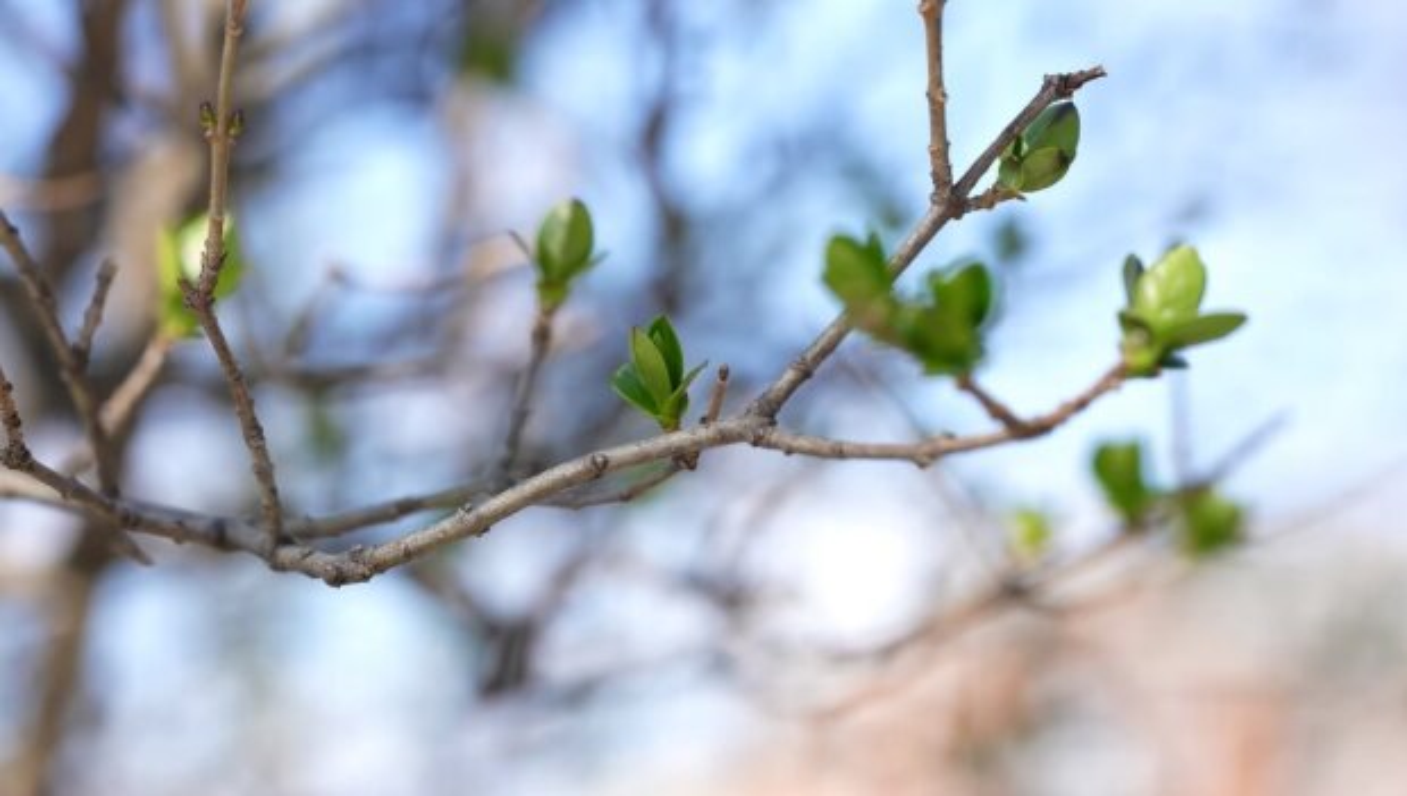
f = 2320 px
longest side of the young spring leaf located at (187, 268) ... 1.1 inches
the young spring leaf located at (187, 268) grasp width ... 0.7 inches
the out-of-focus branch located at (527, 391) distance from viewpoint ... 19.2 inches
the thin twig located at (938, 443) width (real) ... 0.1 inches
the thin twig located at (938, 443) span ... 2.3 inches
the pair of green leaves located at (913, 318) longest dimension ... 1.0 inches
